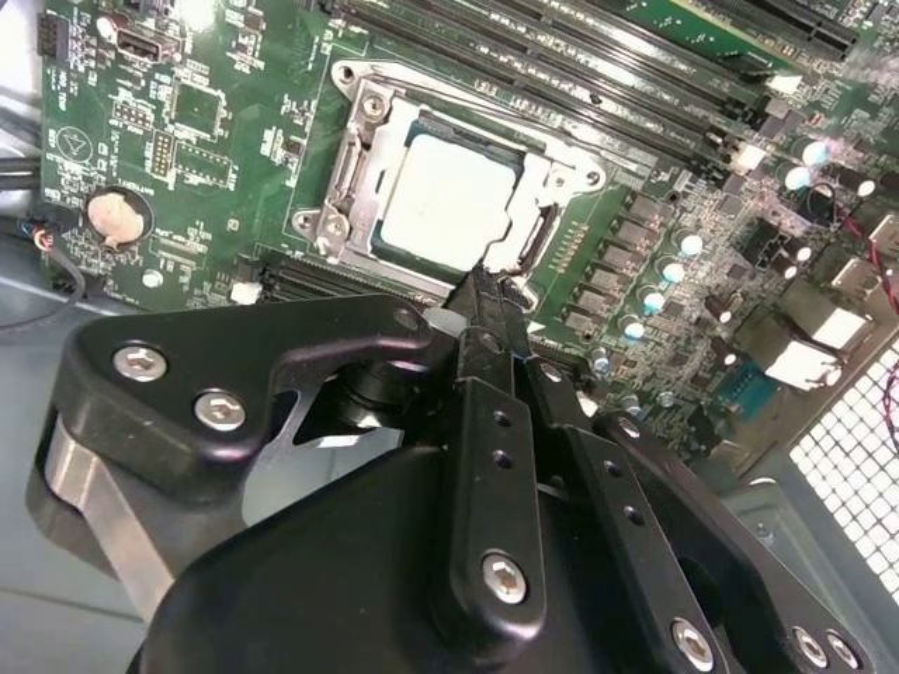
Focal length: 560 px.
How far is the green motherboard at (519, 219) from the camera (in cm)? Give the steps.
True size: about 27.6 cm
Endpoints: (82, 219), (826, 219)
Apparent size = 826 - 82 = 744 px
Distance = focal length * true size / apparent size = 560 * 27.6 / 744 = 20.8 cm
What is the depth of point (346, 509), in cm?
7.0
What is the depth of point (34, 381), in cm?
18.9
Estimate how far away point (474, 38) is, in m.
0.18
